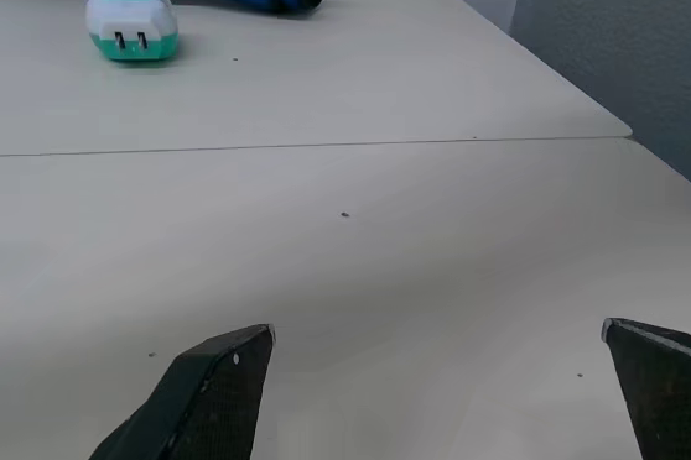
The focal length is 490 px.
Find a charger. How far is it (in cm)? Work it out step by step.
Pixel: (133, 26)
Edges: (87, 29), (177, 29)
Size in the image = 177 - 87 = 90 px
Physical size ≈ 5.4 cm
Depth = focal length * physical size / size in the image = 490 * 5.4 / 90 = 29.4 cm
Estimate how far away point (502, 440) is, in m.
0.140
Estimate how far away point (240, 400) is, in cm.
8.2
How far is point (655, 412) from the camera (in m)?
0.084
